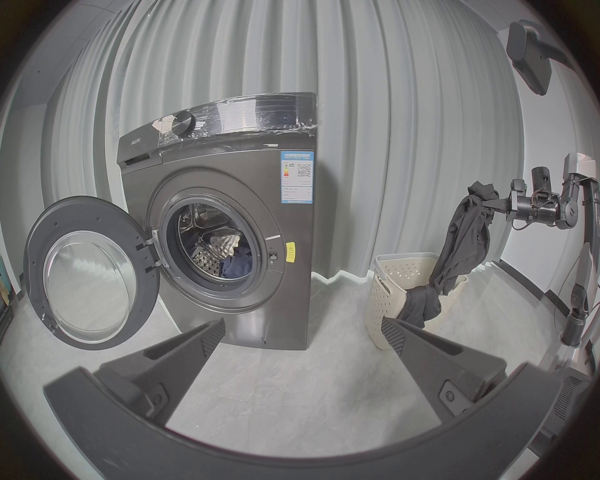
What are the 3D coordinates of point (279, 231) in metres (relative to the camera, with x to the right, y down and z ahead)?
(-0.047, -0.018, 0.379)

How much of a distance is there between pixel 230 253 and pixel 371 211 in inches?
30.83

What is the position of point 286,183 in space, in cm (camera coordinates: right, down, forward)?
(-2.7, -11.8, 32.8)

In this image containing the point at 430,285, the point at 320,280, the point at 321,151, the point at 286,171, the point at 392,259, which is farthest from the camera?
the point at 320,280

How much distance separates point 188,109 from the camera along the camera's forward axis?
0.858 ft

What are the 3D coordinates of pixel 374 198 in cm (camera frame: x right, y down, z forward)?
(41.2, -22.4, 83.1)

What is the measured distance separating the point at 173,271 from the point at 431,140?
139.9cm

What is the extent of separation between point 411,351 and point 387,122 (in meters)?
0.956

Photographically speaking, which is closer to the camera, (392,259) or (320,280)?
(392,259)

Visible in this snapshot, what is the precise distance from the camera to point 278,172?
12.55 inches

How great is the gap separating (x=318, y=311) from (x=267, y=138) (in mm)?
796

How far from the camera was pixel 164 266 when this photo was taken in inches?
17.38

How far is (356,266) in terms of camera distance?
103.3 cm

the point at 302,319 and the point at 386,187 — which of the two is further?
the point at 386,187

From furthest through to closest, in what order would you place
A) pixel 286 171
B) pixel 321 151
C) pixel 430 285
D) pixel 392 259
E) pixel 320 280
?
pixel 320 280 → pixel 321 151 → pixel 392 259 → pixel 430 285 → pixel 286 171

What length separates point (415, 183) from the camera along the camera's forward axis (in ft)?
2.750

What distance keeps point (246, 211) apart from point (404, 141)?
35.90 inches

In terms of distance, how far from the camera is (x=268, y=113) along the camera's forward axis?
10.47 inches

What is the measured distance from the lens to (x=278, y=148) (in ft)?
0.979

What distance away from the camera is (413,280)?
0.704 m

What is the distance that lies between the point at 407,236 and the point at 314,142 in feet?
3.236

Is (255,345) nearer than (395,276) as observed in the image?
Yes

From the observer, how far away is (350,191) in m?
0.882
